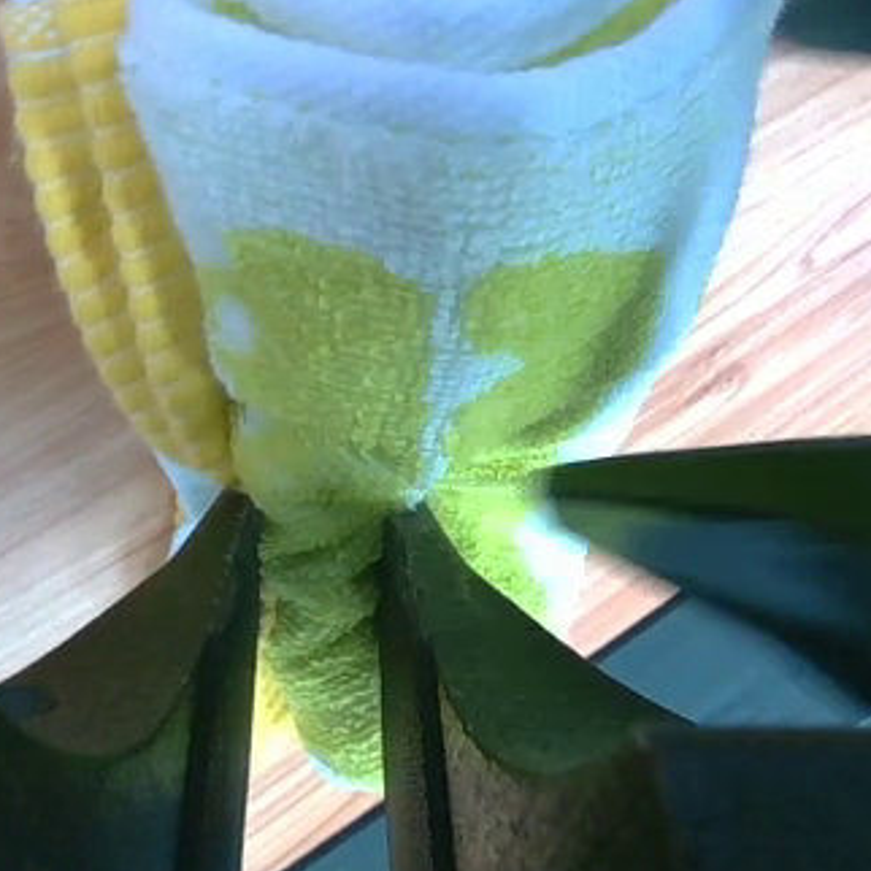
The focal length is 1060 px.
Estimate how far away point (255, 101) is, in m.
0.081
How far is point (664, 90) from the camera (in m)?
0.082
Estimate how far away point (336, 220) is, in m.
0.086
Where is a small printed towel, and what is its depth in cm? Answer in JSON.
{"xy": [382, 77], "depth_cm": 7.7}
